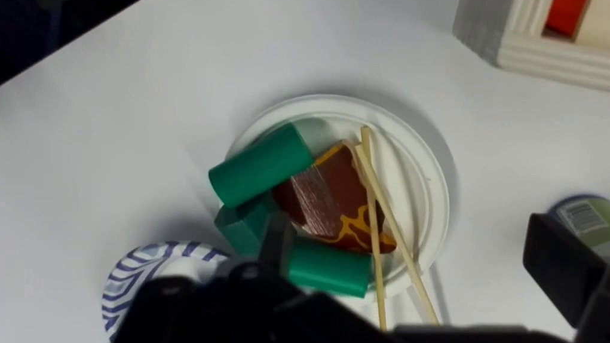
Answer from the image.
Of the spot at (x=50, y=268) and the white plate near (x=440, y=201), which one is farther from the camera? Depth comparison of the white plate near (x=440, y=201) and the spot at (x=50, y=268): the farther is the spot at (x=50, y=268).
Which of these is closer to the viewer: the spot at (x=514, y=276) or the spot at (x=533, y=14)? When the spot at (x=514, y=276) and the spot at (x=533, y=14) are compared by distance to the camera, the closer is the spot at (x=533, y=14).
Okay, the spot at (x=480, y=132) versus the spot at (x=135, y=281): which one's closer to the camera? Measured from the camera, the closer of the spot at (x=480, y=132) and the spot at (x=135, y=281) is the spot at (x=480, y=132).
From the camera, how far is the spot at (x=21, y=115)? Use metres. From the viewpoint of this photo, the spot at (x=21, y=115) is 0.334 meters away.
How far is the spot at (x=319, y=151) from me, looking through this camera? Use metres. The spot at (x=319, y=151) has a depth from the camera of 0.287 meters.
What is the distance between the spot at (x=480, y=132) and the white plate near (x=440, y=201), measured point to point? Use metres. The actual distance between the spot at (x=480, y=132) and the white plate near (x=440, y=201) is close to 0.051 meters.
